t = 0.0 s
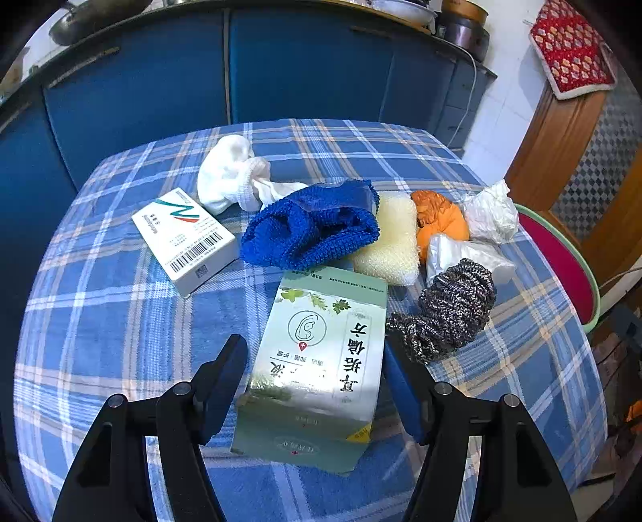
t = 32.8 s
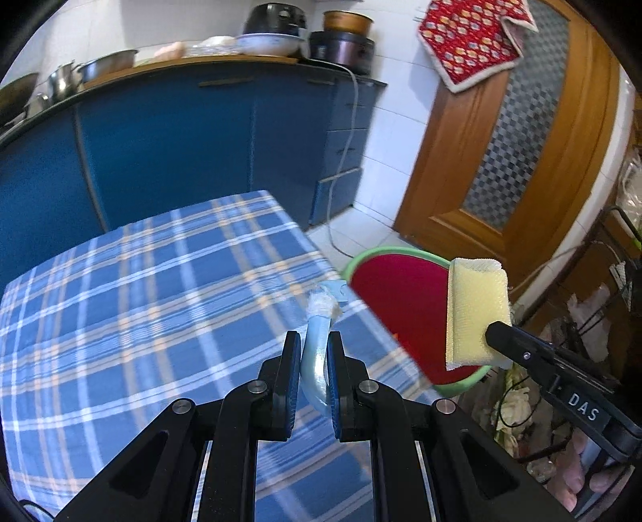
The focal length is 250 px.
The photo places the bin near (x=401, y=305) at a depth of 45.9 cm.
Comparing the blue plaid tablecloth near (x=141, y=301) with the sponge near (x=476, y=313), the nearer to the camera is the sponge.
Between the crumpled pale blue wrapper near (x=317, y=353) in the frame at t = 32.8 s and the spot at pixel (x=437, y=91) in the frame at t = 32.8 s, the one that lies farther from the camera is the spot at pixel (x=437, y=91) in the frame at t = 32.8 s.
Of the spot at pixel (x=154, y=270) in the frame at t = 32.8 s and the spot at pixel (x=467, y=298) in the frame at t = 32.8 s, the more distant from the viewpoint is the spot at pixel (x=154, y=270) in the frame at t = 32.8 s.
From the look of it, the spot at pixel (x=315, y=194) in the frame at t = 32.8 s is 109.4 cm from the camera.
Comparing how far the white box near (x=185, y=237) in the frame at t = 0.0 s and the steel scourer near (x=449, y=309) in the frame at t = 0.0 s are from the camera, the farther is the white box.
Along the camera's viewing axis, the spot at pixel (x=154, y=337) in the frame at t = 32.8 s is 19.8 cm out.
